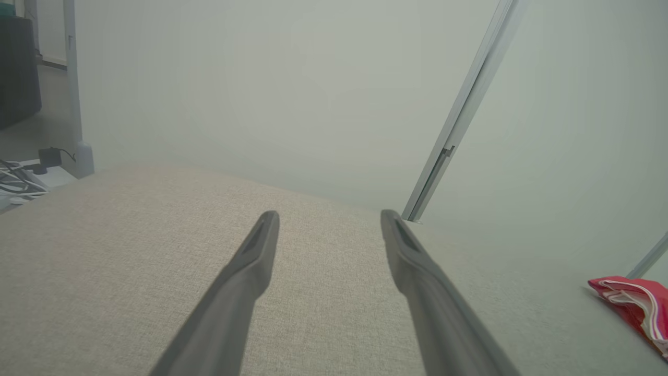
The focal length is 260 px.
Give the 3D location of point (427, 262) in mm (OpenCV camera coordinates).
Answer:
(28, 24, 76)

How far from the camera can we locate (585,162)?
0.762m

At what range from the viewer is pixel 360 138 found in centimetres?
72.4

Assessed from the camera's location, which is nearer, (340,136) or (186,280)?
(186,280)

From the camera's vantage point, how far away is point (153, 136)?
694 mm

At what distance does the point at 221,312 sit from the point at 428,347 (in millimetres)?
53

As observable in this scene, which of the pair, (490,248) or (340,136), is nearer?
(490,248)

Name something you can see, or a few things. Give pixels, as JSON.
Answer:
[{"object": "garment", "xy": [634, 303]}]

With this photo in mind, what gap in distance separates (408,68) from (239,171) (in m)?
0.534

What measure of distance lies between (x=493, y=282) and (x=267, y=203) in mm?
369

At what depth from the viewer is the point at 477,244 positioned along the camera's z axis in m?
0.502

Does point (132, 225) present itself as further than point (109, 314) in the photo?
Yes

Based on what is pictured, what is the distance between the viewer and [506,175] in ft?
2.598

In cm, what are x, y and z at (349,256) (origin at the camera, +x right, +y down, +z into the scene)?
(2.2, 9.8, 34.3)

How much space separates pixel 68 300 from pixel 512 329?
450 mm

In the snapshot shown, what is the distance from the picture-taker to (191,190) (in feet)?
1.303

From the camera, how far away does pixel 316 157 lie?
29.15 inches

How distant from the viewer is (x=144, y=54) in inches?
23.80
